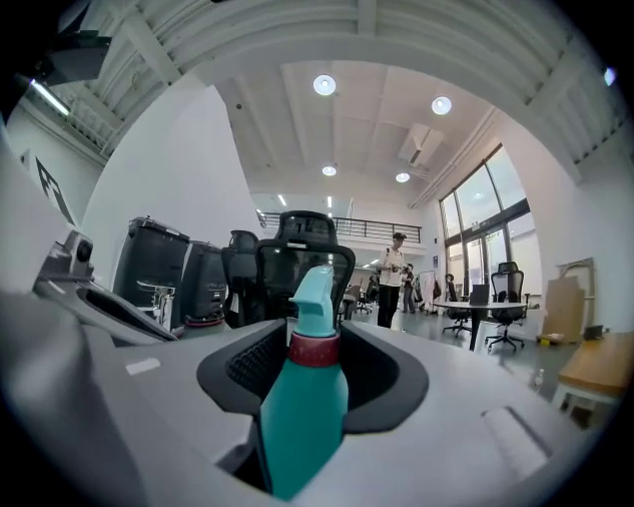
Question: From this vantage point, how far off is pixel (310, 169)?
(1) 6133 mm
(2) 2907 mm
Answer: (1) 6133 mm

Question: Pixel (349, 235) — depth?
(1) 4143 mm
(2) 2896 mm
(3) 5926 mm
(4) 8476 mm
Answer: (3) 5926 mm

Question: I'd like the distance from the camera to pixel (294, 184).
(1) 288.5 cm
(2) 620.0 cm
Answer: (2) 620.0 cm

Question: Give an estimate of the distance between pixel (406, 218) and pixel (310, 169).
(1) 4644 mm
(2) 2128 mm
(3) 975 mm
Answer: (1) 4644 mm

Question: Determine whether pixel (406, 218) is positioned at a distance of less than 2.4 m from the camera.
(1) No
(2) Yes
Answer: (1) No

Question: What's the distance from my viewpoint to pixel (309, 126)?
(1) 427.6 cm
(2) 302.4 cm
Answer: (1) 427.6 cm

